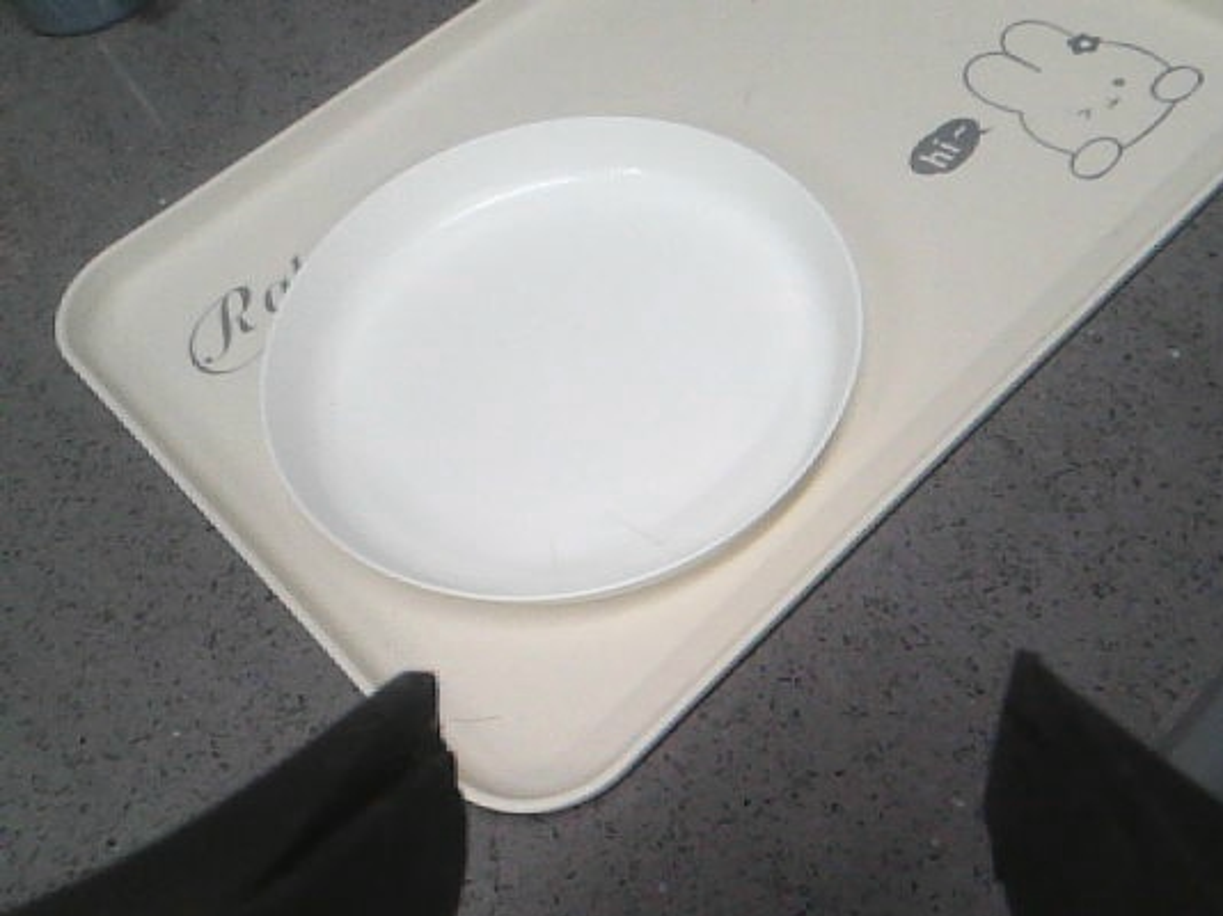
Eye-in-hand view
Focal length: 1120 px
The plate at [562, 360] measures 18.6 cm across.
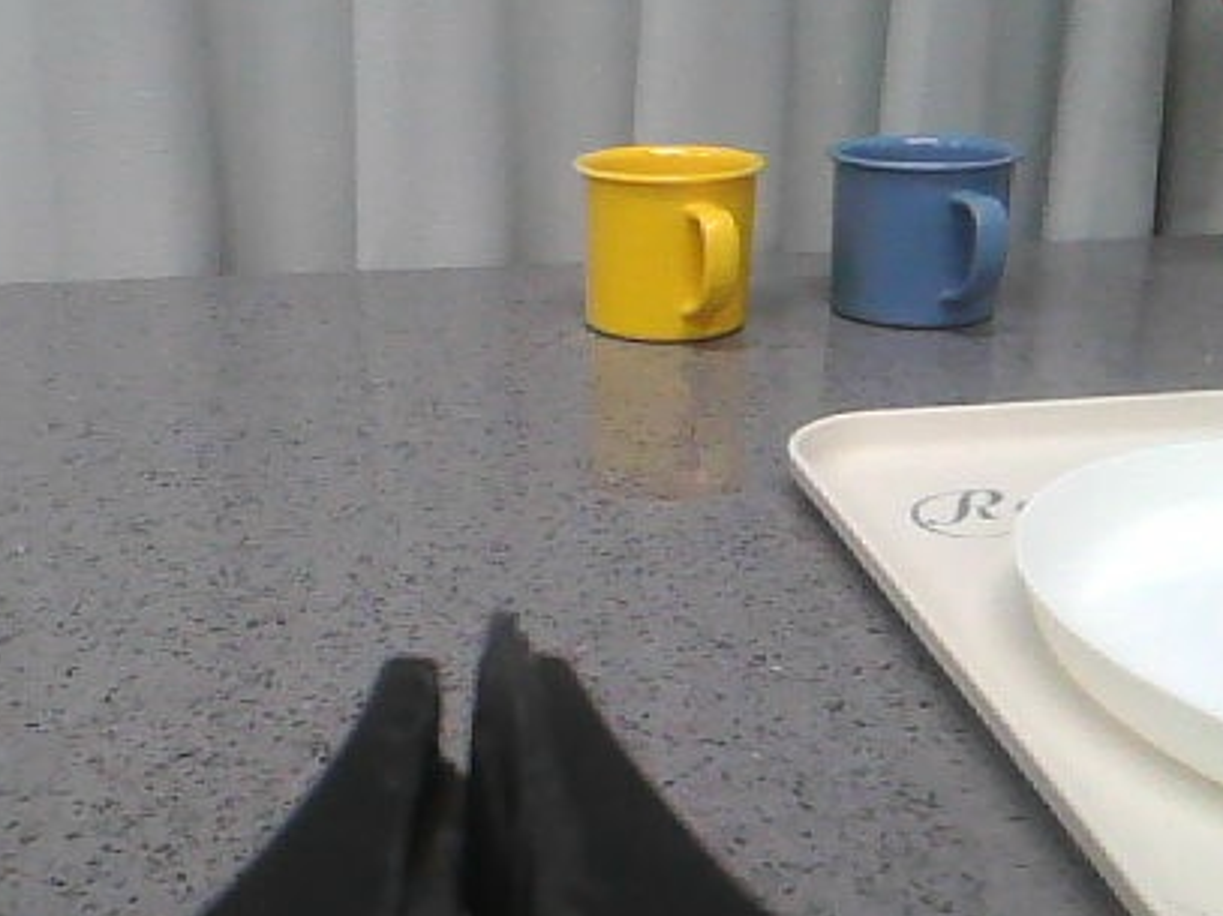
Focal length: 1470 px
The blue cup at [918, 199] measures 7.4 cm across.
